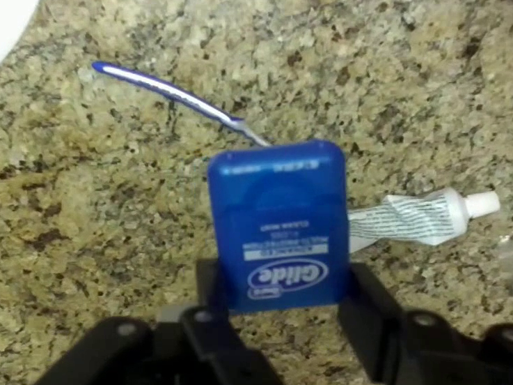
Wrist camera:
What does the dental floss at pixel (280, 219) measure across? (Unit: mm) 41 mm
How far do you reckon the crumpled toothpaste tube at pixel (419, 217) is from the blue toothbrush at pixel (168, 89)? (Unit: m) 0.200 m
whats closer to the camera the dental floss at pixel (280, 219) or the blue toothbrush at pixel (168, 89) the dental floss
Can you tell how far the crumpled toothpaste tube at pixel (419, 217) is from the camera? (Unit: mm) 363 mm
